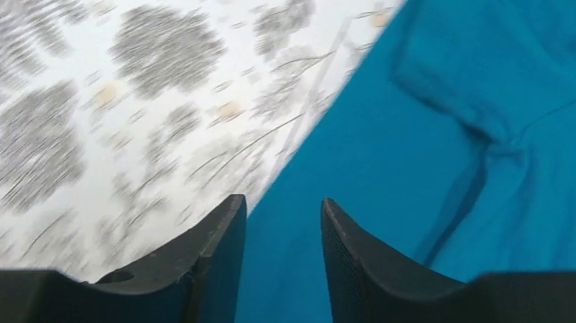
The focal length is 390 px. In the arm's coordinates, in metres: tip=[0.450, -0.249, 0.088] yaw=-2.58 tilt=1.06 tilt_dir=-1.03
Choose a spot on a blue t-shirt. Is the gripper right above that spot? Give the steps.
Blue t-shirt: at (506, 48)
Spot straight below the gripper: (275, 212)
Offset right in the image: about 0.134 m
Offset up in the image: about 0.096 m
Image right, in the arm's axes = (cos(yaw), sin(yaw)) = (cos(-2.58), sin(-2.58)) = (-0.846, -0.533)
Image up, in the arm's axes = (-sin(yaw), cos(yaw)) = (0.533, -0.846)
Move = offset right * image right + offset up * image up = 0.134 * (-0.846, -0.533) + 0.096 * (0.533, -0.846) = (-0.062, -0.153) m
Goal = tip + move = (0.450, -0.249) + (-0.062, -0.153) = (0.388, -0.402) m
Distance to move = sqrt((-0.062)^2 + (-0.153)^2) = 0.165 m
Lined up (within 0.02 m)? 0.165 >= 0.02, so no
